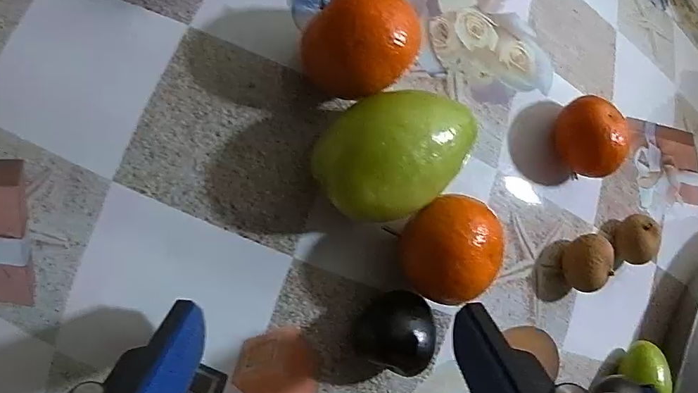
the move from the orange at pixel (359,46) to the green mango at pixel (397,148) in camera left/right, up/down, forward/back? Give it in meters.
0.010 meters right, 0.031 meters down, 0.002 meters back
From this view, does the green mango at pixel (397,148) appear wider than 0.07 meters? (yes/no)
no
